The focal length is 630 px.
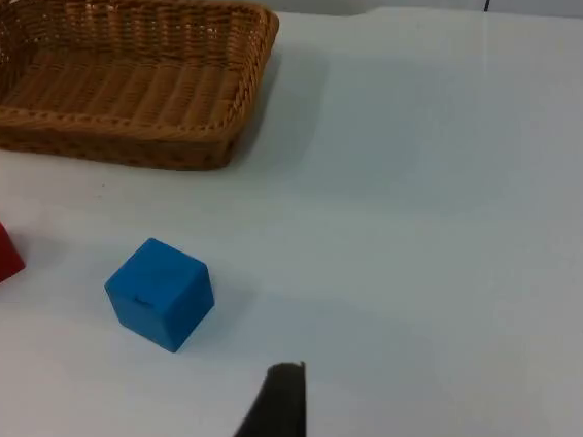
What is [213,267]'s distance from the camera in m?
0.49

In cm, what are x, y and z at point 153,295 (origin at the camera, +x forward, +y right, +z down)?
(41.4, -9.1, 5.1)

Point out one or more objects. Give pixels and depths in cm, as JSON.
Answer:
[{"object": "blue cube", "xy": [161, 295], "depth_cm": 41.4}, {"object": "basket", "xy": [115, 75], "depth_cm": 63.9}]

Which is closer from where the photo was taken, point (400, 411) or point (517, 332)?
point (400, 411)

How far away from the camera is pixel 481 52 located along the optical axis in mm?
669

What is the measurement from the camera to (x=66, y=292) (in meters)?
0.48

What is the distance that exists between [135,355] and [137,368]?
0.42 inches

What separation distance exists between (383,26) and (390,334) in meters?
0.40

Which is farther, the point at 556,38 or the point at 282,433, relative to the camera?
the point at 556,38

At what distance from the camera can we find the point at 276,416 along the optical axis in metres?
0.09

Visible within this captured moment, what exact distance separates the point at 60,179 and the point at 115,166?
4.8cm

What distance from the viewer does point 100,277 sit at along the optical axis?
48.5 centimetres

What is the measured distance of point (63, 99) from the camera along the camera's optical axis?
61.6cm

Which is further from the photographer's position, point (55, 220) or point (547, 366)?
point (55, 220)

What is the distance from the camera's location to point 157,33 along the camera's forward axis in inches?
25.19

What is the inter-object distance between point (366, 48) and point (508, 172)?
0.22m

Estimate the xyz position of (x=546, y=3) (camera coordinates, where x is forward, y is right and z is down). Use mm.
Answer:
(701, 280, -236)

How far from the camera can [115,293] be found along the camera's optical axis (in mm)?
420
